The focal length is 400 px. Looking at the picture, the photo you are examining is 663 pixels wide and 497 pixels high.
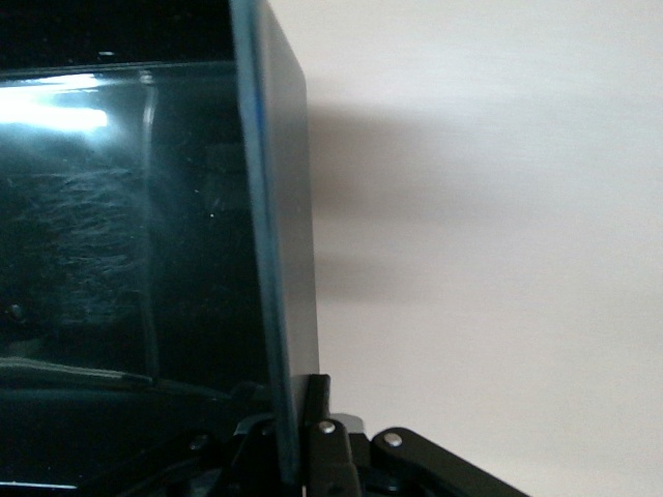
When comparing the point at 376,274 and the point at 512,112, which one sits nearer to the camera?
the point at 512,112

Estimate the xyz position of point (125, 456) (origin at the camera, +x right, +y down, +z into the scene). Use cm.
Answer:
(-12.4, 12.3, 23.6)

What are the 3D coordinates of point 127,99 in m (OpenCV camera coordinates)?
(-0.112, -0.082, 0.216)

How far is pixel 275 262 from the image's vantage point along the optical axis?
9.6 cm

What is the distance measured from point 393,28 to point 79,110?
18.6 cm

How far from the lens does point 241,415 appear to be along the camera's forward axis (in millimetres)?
242

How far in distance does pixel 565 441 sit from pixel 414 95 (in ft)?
0.919

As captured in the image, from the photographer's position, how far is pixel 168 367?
24.7 centimetres

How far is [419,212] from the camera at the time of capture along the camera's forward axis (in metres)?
0.268

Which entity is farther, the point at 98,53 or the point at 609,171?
the point at 609,171

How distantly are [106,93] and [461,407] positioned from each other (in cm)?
31.8

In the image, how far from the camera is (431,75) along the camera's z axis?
0.242m

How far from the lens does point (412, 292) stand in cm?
28.6

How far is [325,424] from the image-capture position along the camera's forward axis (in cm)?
11.8

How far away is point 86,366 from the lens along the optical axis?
0.830 ft

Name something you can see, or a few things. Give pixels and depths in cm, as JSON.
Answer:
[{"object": "box wall", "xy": [280, 208], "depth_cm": 9.7}]

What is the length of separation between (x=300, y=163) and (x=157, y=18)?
89mm

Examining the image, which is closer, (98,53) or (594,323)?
(98,53)
